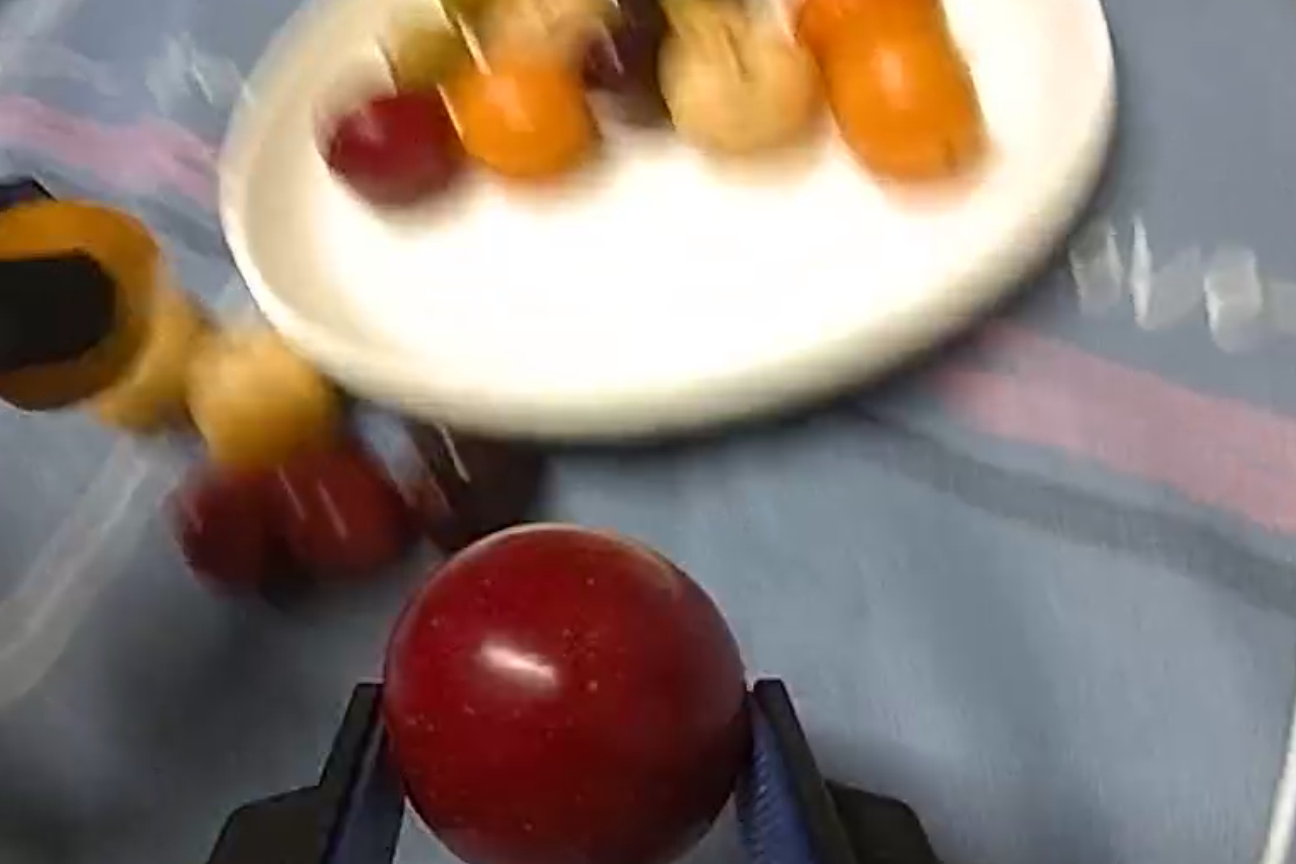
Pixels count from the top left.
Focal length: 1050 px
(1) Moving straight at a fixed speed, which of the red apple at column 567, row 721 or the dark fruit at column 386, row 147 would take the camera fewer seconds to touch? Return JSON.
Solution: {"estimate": "the red apple"}
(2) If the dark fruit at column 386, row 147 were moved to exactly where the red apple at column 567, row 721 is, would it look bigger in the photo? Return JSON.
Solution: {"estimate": "yes"}
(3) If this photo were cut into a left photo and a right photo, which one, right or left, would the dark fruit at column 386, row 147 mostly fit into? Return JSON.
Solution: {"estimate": "left"}
